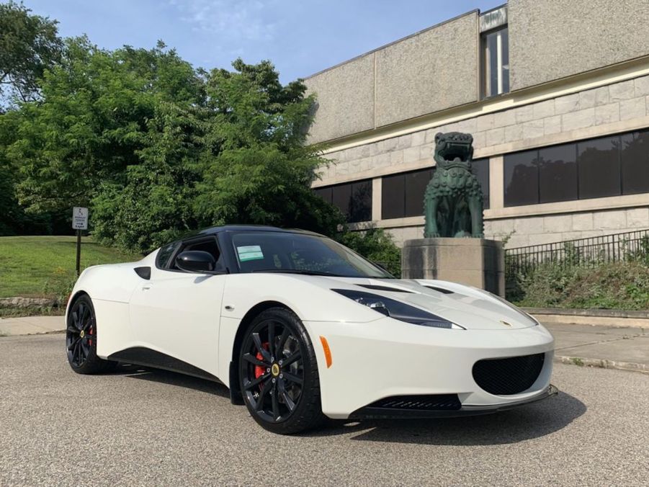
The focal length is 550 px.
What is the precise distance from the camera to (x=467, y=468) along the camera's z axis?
2777mm

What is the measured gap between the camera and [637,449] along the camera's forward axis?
3.16 metres

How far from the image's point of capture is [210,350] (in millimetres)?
3897

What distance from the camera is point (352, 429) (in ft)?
11.3

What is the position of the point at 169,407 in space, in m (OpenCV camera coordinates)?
(-1.14, 1.21, 4.02)

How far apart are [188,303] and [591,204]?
1658cm

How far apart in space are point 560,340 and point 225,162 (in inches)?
447

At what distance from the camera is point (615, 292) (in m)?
12.9

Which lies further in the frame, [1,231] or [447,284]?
[1,231]

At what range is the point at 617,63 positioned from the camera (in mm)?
17119

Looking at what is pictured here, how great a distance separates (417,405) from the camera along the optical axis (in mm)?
3021

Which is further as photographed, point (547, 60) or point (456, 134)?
point (547, 60)

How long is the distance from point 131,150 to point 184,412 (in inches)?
688

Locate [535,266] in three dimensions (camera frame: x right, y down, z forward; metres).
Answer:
(6.33, 0.70, 16.34)

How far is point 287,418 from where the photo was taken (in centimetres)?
325

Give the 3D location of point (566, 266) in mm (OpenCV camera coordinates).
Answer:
(6907, 668, 15558)

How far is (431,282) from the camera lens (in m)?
4.54

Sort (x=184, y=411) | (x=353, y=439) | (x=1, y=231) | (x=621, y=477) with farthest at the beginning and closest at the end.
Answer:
(x=1, y=231), (x=184, y=411), (x=353, y=439), (x=621, y=477)

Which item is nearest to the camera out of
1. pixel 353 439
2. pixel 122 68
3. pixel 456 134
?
pixel 353 439

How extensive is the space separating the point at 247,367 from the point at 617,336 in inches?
307

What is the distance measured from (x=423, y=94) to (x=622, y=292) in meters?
12.8

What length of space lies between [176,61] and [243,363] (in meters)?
21.4

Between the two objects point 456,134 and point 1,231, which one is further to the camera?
point 1,231
